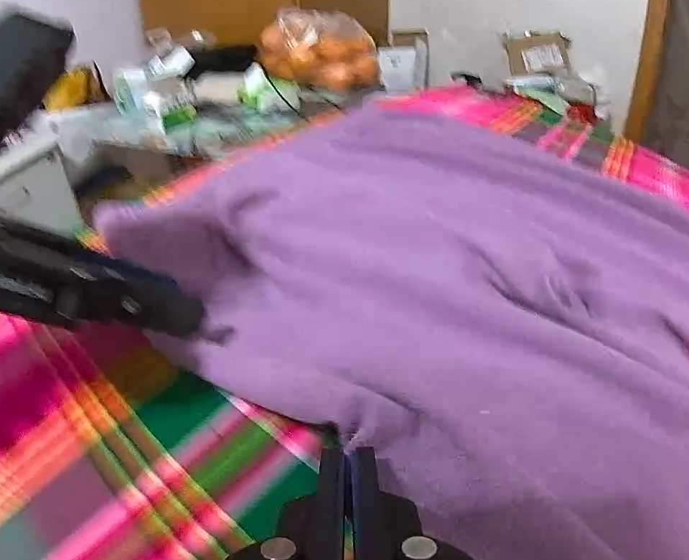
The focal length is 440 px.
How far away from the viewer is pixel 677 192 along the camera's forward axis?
1.268 ft

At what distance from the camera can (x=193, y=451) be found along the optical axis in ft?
0.545

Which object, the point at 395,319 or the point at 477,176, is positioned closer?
the point at 395,319

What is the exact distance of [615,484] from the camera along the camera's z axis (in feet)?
0.445

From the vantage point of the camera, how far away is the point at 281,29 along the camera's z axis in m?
0.983

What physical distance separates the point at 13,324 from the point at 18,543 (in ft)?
0.514

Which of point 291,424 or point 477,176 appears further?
point 477,176

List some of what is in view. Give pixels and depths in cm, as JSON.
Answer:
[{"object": "soft purple knitted garment", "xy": [531, 308], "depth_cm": 21.3}]

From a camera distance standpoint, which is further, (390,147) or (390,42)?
(390,42)

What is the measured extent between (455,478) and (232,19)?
151.9 cm

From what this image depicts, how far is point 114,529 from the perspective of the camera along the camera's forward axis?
5.36 inches

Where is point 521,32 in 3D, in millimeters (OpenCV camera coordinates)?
(610, -900, 1297)

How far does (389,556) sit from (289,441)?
0.337 ft

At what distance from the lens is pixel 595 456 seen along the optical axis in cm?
14.6

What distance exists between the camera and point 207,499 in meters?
0.149

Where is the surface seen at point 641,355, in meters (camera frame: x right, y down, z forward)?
(0.146, 0.032, 0.178)

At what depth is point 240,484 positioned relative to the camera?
0.155m

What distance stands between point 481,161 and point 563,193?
69mm
